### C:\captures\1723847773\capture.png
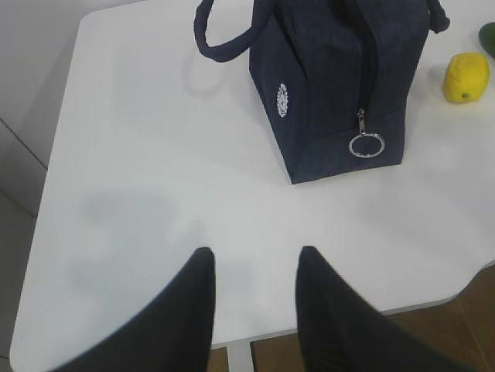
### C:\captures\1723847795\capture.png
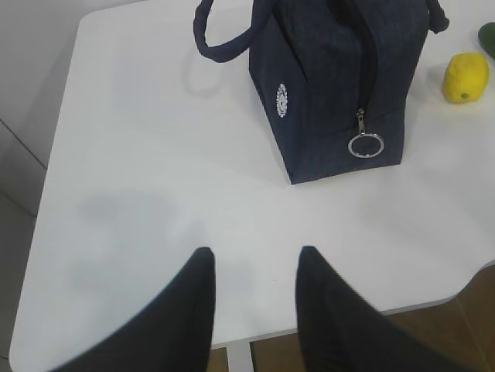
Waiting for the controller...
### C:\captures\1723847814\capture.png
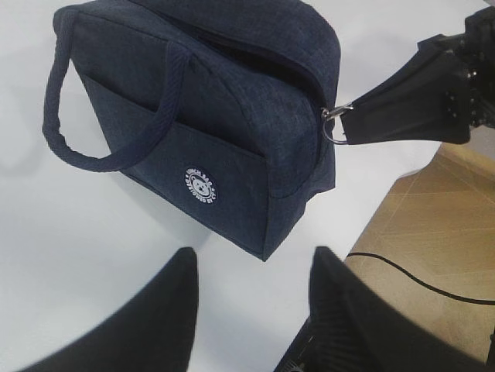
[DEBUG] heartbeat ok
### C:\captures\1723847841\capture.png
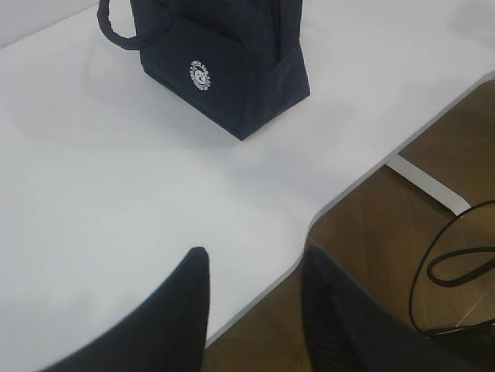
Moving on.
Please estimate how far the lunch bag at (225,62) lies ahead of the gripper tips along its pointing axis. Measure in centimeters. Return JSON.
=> {"answer_cm": 31.3}
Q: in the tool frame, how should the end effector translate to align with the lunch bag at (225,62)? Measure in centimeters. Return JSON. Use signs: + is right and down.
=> {"right_cm": -2.8, "down_cm": -4.0}
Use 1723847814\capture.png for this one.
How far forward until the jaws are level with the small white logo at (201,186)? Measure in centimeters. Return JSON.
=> {"answer_cm": 16.3}
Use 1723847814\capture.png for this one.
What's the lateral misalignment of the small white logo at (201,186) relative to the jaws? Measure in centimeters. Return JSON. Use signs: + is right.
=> {"right_cm": -3.8}
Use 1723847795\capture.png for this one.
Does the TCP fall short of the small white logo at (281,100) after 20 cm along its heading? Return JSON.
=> {"answer": true}
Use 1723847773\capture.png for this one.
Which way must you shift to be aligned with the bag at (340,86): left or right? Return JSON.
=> {"answer": "right"}
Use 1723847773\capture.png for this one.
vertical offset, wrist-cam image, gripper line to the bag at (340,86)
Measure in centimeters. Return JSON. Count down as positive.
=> {"down_cm": -3.0}
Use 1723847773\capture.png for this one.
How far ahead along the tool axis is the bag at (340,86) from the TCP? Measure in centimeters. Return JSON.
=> {"answer_cm": 22.2}
